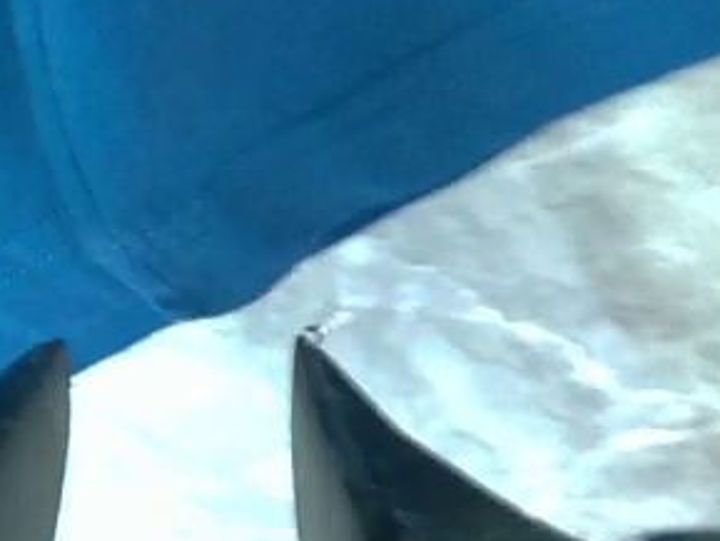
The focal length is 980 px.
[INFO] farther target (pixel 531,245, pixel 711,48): pixel 531,245
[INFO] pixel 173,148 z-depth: 6.6 inches
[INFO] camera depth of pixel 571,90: 7.0 inches
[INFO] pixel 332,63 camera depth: 6.4 inches
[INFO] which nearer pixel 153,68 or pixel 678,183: pixel 153,68
